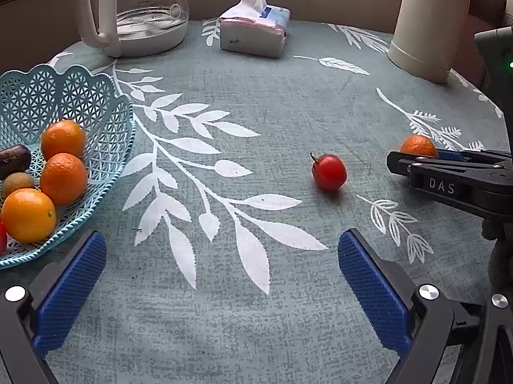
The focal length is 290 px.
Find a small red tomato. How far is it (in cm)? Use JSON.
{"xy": [328, 171], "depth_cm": 20.7}
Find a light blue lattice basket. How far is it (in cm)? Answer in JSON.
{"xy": [9, 113], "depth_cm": 23.7}
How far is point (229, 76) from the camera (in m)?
0.337
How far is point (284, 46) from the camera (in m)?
0.434
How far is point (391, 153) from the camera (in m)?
0.219
